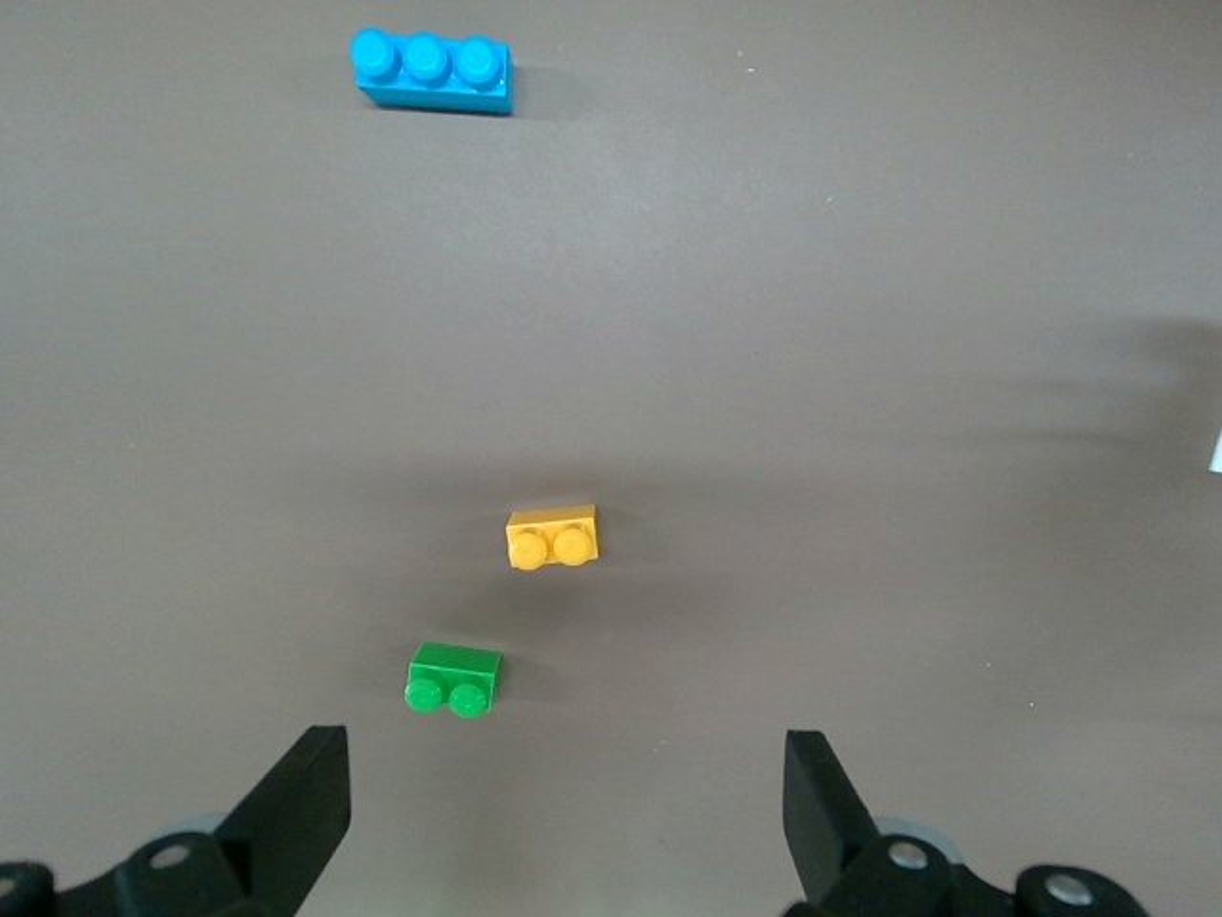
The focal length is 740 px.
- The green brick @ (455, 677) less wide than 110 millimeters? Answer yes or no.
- Yes.
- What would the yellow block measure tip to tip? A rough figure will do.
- 60 millimeters.
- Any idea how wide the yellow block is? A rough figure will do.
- 39 millimeters.
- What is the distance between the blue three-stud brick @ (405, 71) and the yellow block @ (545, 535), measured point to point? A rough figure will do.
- 308 millimeters.
